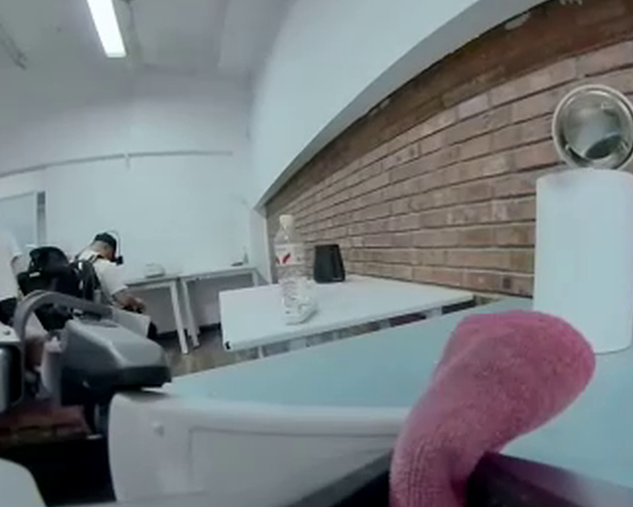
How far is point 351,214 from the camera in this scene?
4.876 feet

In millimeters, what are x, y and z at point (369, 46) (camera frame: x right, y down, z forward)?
(135, -739, 984)

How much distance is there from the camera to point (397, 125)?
3.531 ft

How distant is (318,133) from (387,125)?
0.46m

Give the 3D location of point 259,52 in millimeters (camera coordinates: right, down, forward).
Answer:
(-849, -2473, 3646)

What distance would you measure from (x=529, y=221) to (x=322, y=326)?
50.7 centimetres

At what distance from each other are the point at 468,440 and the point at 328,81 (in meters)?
1.55

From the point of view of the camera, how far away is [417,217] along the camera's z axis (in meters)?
0.98

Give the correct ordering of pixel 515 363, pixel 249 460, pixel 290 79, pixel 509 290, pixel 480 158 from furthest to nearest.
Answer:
pixel 290 79
pixel 480 158
pixel 509 290
pixel 249 460
pixel 515 363

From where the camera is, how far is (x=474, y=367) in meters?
0.08

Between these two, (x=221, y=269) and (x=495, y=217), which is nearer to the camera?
(x=495, y=217)

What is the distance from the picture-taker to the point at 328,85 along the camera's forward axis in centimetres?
136.2

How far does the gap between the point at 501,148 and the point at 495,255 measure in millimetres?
270

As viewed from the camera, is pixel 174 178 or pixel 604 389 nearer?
pixel 604 389

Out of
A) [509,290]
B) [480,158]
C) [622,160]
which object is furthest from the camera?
[480,158]

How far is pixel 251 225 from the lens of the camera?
407.8 centimetres

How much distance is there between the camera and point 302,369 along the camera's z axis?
340 mm

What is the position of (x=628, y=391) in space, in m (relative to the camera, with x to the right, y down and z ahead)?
(0.255, 0.114, 0.140)

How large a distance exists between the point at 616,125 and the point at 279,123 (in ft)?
7.85

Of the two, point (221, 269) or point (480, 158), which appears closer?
point (480, 158)

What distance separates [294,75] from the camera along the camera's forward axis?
6.442 ft

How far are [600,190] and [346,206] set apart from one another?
4.452 ft

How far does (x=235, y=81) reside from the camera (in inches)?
167.02
